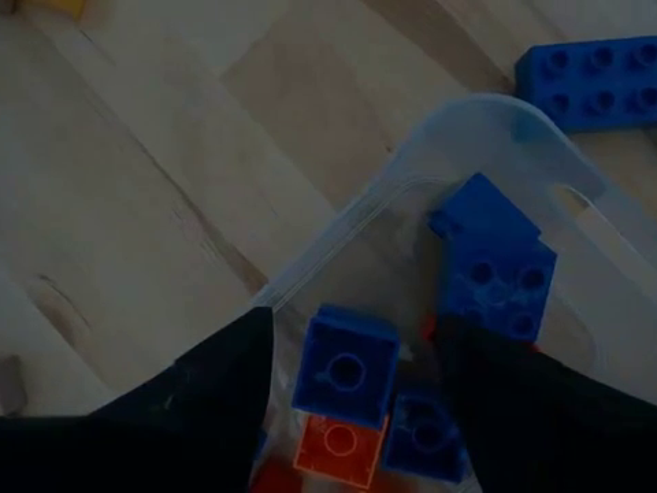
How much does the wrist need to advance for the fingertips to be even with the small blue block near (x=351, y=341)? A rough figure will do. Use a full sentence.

The forward distance from the fingertips along the approach axis to the small blue block near (x=351, y=341) is 4 cm.

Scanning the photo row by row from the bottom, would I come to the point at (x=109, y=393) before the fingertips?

Yes.

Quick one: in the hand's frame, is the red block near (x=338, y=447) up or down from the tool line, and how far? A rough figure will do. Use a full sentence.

The gripper's vertical error to the red block near (x=338, y=447), expressed in its own frame, is 8 cm down.

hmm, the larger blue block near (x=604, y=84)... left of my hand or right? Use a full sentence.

Relative to my fingers, the larger blue block near (x=604, y=84) is on my right.

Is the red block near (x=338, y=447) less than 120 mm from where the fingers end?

Yes

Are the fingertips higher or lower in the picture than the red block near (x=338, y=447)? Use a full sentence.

The fingertips are higher in the picture.

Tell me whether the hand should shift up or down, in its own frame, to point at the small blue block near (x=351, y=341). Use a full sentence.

In gripper coordinates, the vertical direction toward the small blue block near (x=351, y=341) is down.

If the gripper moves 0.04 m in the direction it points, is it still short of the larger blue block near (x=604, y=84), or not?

Yes

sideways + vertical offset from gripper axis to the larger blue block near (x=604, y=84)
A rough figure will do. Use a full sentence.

In the gripper frame, pointing the fingers straight at the larger blue block near (x=604, y=84) calls for a shift of 10 cm to the right and 6 cm up.

